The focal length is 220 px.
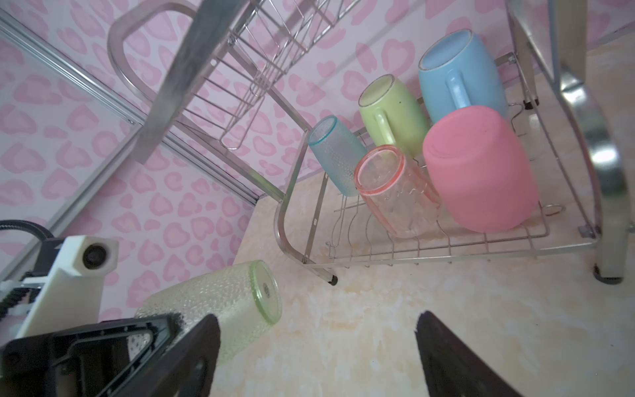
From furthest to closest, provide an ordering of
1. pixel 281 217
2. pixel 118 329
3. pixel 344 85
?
pixel 344 85
pixel 281 217
pixel 118 329

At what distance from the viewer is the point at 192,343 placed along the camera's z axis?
76mm

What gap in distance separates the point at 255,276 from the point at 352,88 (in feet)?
1.321

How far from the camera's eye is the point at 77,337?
0.153 metres

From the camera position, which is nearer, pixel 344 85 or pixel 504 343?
pixel 504 343

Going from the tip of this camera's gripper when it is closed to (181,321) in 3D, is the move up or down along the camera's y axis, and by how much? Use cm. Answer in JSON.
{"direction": "down", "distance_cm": 3.7}

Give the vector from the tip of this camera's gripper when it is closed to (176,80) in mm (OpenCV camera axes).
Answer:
(-79, -114, 33)

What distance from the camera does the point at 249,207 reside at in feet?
2.856

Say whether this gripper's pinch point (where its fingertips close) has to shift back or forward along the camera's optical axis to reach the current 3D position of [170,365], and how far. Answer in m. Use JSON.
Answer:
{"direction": "back", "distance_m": 0.027}

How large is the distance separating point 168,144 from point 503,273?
828mm

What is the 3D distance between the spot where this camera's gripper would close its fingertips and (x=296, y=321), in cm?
35.0

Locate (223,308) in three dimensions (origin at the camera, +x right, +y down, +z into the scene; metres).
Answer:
(-0.072, 0.079, 0.173)

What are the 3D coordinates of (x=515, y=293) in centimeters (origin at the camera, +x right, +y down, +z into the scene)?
(20.6, 9.1, 22.8)

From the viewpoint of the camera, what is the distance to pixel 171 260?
64.6 cm

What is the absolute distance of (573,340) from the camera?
0.190 m

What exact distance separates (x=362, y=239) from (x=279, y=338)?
0.761 ft

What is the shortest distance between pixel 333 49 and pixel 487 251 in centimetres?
38.7

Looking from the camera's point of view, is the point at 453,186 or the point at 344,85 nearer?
the point at 453,186

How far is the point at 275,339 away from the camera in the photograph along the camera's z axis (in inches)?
16.40

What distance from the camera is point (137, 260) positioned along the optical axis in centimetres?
59.1

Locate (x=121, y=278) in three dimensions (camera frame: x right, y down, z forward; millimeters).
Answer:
(-493, 186, 561)

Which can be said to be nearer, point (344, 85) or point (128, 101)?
point (344, 85)

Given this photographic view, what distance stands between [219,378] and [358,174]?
49.9 cm

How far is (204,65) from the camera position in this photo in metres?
0.117

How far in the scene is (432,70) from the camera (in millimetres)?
248

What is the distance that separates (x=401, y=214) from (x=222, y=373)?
1.602ft

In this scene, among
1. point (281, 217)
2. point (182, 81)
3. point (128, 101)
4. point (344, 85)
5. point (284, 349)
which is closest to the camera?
point (182, 81)
